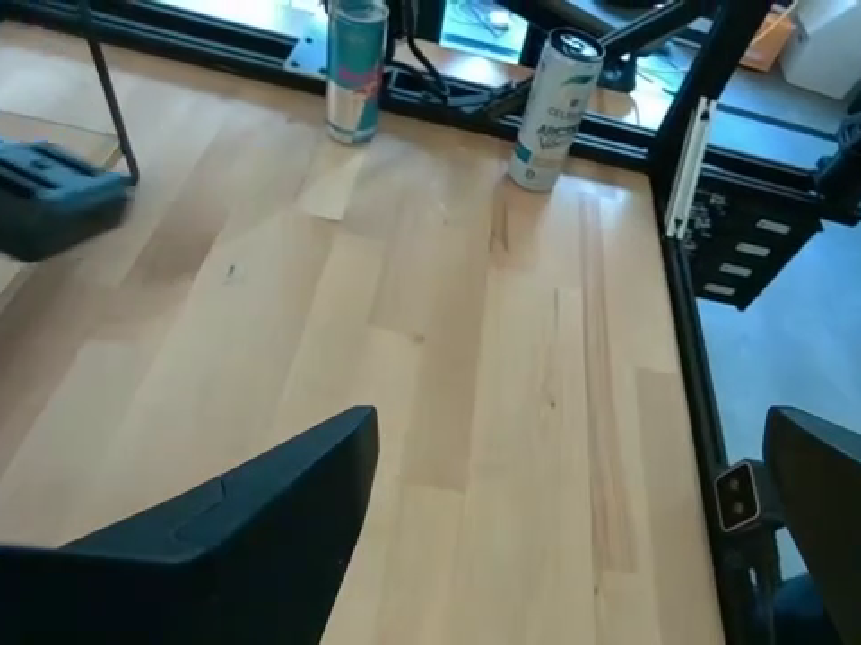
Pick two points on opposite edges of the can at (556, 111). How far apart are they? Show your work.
Real size: about 5.4 cm
Edge pixels: (528, 101), (580, 120)
Size in pixels = sqrt((580 - 528)^2 + (120 - 101)^2) = 55 px
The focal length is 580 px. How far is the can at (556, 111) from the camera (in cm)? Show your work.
Depth = focal length * real size / size in pixels = 580 * 5.4 / 55 = 56.9 cm
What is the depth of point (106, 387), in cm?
39.3
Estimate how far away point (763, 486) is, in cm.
41.0
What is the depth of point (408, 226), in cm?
55.6
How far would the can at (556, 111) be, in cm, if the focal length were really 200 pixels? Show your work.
Depth = focal length * real size / size in pixels = 200 * 5.4 / 55 = 19.6 cm
